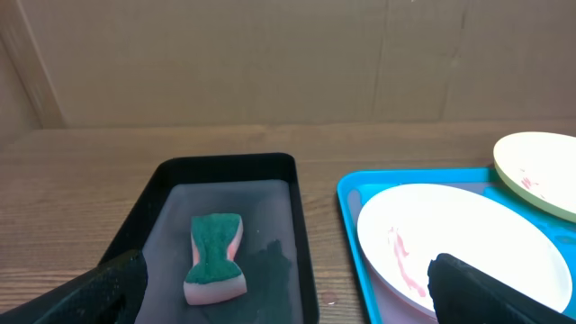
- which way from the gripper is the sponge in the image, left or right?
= left
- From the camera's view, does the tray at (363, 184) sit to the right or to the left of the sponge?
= right
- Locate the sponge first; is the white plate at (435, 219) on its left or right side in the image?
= right
